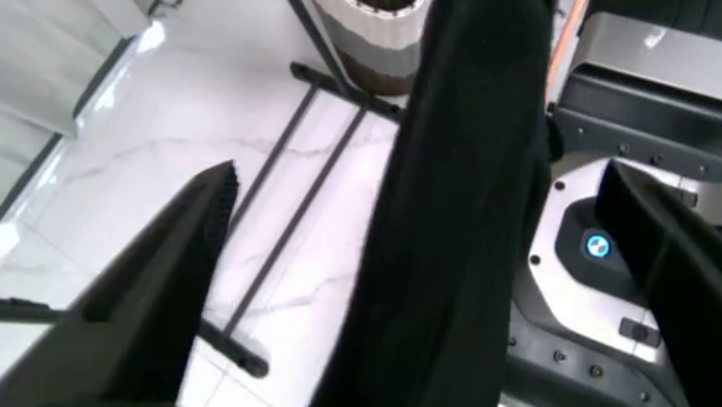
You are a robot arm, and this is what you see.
Pixel column 248, row 371 and pixel column 217, row 149: which is further from the camera?
pixel column 217, row 149
How far off is pixel column 239, row 88 from pixel column 288, row 354 (feet)?
2.6
Give me the range from the camera to pixel column 46, row 25. In feet, please.
4.7
Pixel column 239, row 88 is how far from the camera (feet)?
4.8
how far pixel column 84, row 69 from pixel column 217, row 149
In feet, please.
1.9
Does pixel column 84, row 69 lie farther from the camera than pixel column 288, row 354?
Yes.
Camera-to-pixel column 38, row 97 range (feet)?
4.8
